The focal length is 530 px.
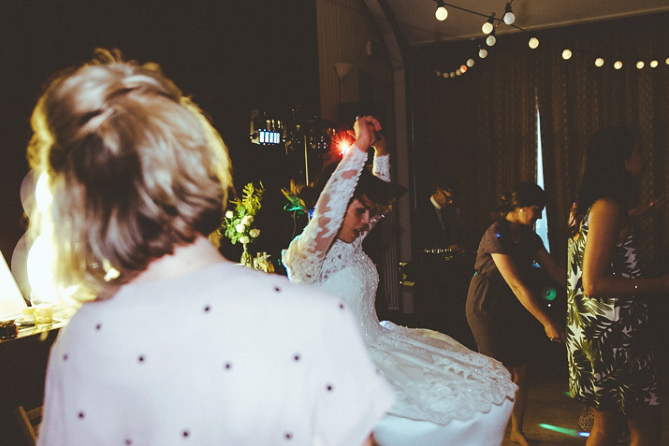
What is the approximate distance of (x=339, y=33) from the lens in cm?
690

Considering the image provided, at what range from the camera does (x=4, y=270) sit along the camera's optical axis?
2808 mm

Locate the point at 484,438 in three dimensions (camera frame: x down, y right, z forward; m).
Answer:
(0.72, 0.50, 1.71)

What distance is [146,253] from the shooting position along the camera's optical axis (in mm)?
745

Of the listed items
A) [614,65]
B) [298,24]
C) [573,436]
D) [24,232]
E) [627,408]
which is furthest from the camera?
[614,65]

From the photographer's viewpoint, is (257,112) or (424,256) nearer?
(257,112)

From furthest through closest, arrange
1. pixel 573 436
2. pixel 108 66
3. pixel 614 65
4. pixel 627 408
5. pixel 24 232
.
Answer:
pixel 614 65
pixel 573 436
pixel 24 232
pixel 627 408
pixel 108 66

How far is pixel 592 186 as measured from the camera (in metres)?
2.16

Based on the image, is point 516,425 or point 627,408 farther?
point 516,425

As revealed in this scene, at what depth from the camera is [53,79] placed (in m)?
0.80

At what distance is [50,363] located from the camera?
825 mm

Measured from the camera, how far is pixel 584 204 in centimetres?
219

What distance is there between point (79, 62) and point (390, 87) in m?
5.88

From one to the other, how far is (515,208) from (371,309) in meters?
1.45

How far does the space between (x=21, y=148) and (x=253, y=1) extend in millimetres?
2847

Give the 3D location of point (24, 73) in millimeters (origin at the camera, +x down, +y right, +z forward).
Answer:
(-799, -1654, 2926)

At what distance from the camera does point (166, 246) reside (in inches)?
29.4

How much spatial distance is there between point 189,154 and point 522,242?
283 centimetres

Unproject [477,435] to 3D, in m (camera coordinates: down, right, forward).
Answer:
(0.70, 0.47, 1.70)

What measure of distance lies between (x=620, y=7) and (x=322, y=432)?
8.35 m

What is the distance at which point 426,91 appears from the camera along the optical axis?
28.1 ft

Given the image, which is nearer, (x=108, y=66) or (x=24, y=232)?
(x=108, y=66)

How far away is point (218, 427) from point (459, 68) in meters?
8.16
